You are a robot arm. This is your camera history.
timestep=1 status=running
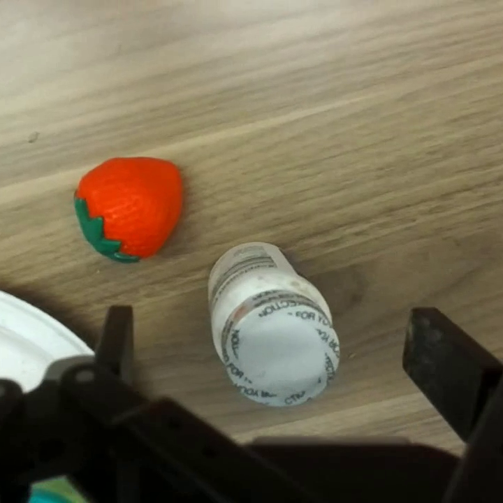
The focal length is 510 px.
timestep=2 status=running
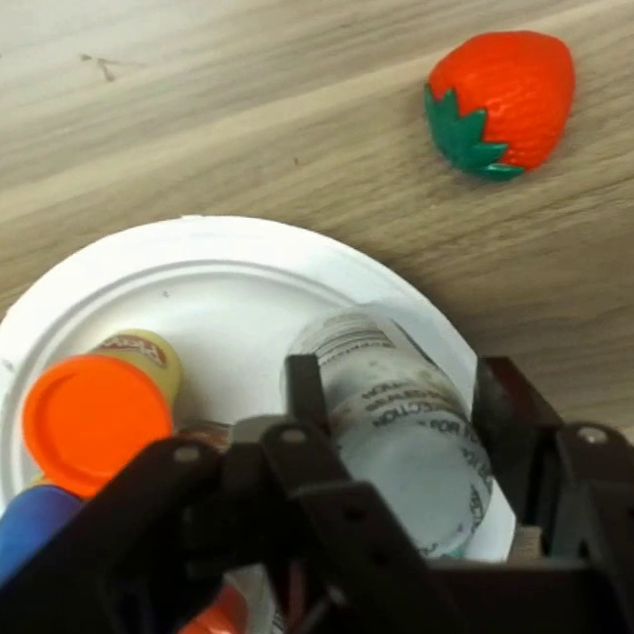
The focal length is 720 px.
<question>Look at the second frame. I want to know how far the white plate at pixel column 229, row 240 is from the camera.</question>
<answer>roughly 25.4 cm</answer>
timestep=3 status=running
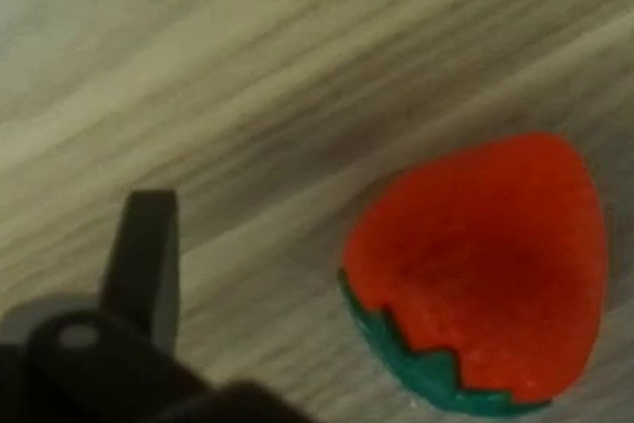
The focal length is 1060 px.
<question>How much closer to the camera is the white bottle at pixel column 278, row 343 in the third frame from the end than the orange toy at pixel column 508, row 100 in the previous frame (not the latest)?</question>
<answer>3.8 cm</answer>
